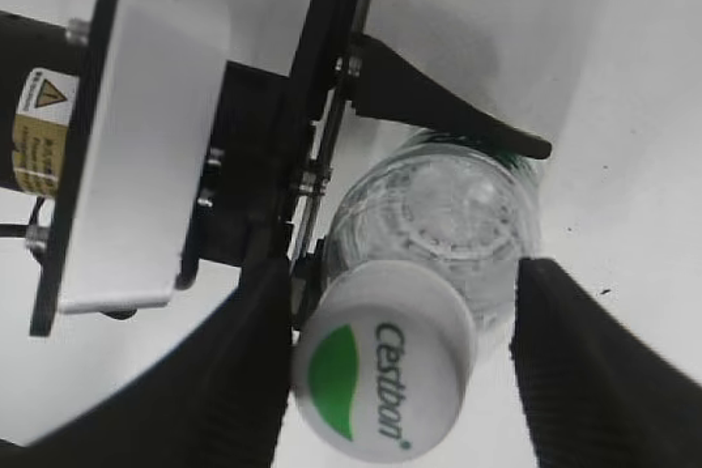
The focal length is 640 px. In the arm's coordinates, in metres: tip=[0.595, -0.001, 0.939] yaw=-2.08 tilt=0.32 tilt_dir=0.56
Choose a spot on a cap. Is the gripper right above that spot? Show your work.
Cap: pixel (398, 386)
Where the gripper would land: (406, 308)
Offset right in the image: about 0.004 m
Offset up in the image: about -0.003 m
Image right, in the arm's axes = (cos(yaw), sin(yaw)) = (cos(-2.08), sin(-2.08)) = (-0.487, -0.873)
Image up, in the arm's axes = (-sin(yaw), cos(yaw)) = (0.873, -0.487)
Move = offset right * image right + offset up * image up = 0.004 * (-0.487, -0.873) + (-0.003) * (0.873, -0.487) = (-0.005, -0.002) m
New position = tip + move = (0.595, -0.001) + (-0.005, -0.002) = (0.590, -0.003) m
Distance to move = sqrt((-0.005)^2 + (-0.002)^2) = 0.005 m
Lined up (within 0.02 m)? 0.005 < 0.02, so yes
